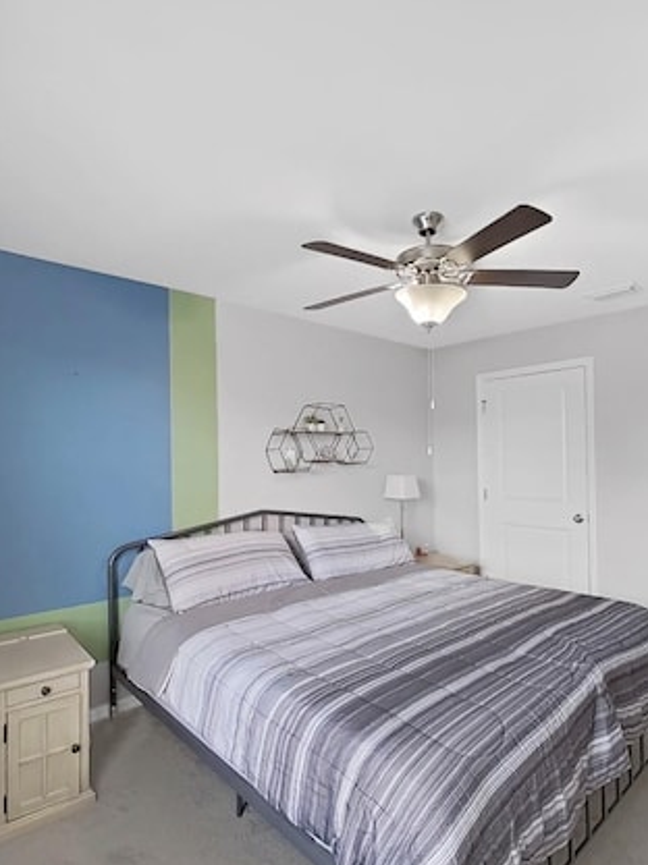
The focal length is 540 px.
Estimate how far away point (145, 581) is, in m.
2.873
